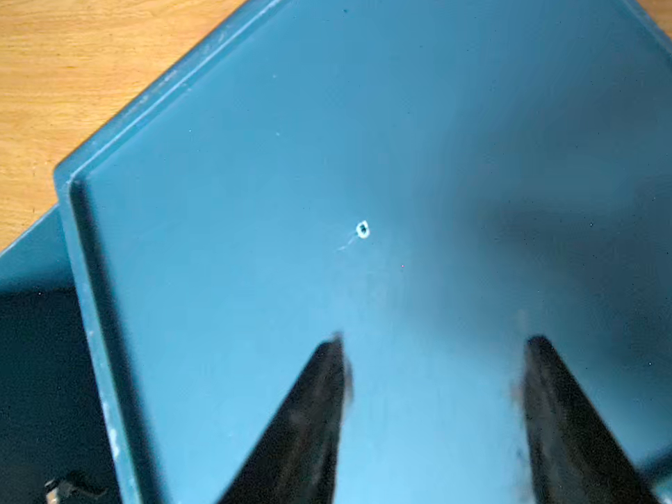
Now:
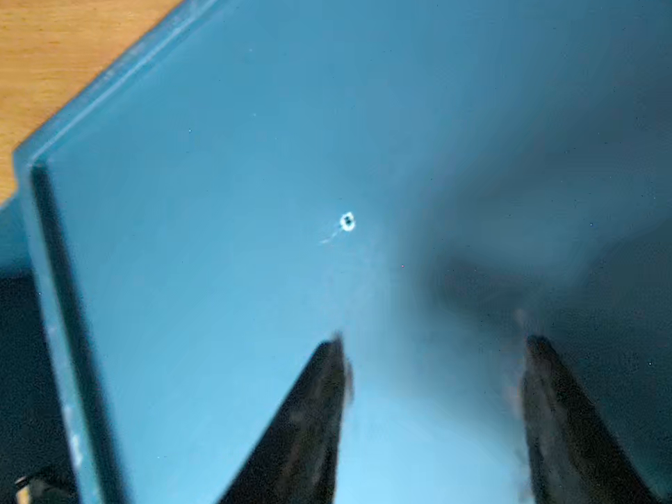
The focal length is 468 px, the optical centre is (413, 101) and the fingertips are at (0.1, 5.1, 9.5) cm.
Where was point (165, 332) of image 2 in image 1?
[195, 334]
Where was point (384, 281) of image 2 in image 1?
[394, 283]
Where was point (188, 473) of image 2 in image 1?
[216, 463]
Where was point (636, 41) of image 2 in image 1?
[611, 65]
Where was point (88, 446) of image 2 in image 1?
[125, 439]
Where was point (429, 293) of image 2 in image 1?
[433, 294]
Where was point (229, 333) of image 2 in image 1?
[254, 333]
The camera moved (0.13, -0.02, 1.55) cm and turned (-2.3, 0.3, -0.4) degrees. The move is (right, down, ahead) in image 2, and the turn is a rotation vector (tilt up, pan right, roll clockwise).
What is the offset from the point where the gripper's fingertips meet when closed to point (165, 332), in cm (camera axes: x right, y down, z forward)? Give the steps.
Match in image 1: (195, 334)
Lens distortion: small
Corrected for the turn = (195, 334) rotated by (2.3, -0.3, 0.4) degrees = (195, 310)
Parallax in x = 195 - 165 = 30 px
Pixels from centre = 195 - 413 = -218 px
Depth = (focal length * move right - pixels from centre * move ahead) / parallax = (468 * 0.13 - (-218) * 1.55) / 30 = (60.84 - (-337.9)) / 30 = 398.74 / 30 = 13.3 cm
Right of the camera ≈ -7.1 cm
Down from the camera ≈ 6.1 cm
Offset = (right, down, depth) - fingertips = (-7.1, 6.1, 13.3) - (0.1, 5.1, 9.5) = (-7.2, 1.0, 3.8) cm
Would the fingertips close on that exact spot? no
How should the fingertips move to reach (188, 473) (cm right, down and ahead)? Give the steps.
Match in image 1: (216, 463)
Lens distortion: small
Corrected for the turn = (216, 463) rotated by (2.3, -0.3, 0.4) degrees = (217, 433)
Parallax in y = 433 - 473 = -40 px
Pixels from centre = 433 - 101 = 332 px
Depth = (focal length * move down - pixels from centre * move ahead) / parallax = (468 * (-0.02) - 332 * 1.55) / (-40) = (-9.36 - 514.6) / (-40) = -523.96 / (-40) = 13.1 cm
Right of the camera ≈ -6.3 cm
Down from the camera ≈ 9.7 cm
Offset = (right, down, depth) - fingertips = (-6.3, 9.7, 13.1) - (0.1, 5.1, 9.5) = (-6.4, 4.6, 3.6) cm
Would the fingertips close on that exact spot? no
